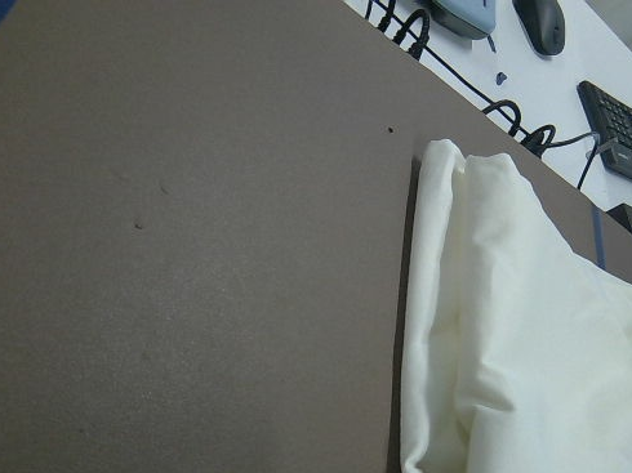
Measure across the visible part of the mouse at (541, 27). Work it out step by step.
Real size ≈ 5.8 cm
Endpoints: (524, 27), (564, 27)
Size in pixels = 564 − 524 = 40 px
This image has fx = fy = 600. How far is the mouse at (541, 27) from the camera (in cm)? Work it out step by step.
Distance = focal length × real size / size in pixels = 600 × 5.8 / 40 = 87.0 cm
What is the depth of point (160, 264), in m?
0.223
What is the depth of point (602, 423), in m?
0.313
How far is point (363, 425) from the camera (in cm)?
25.9
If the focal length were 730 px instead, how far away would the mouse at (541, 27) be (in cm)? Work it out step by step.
Distance = focal length × real size / size in pixels = 730 × 5.8 / 40 = 105.8 cm
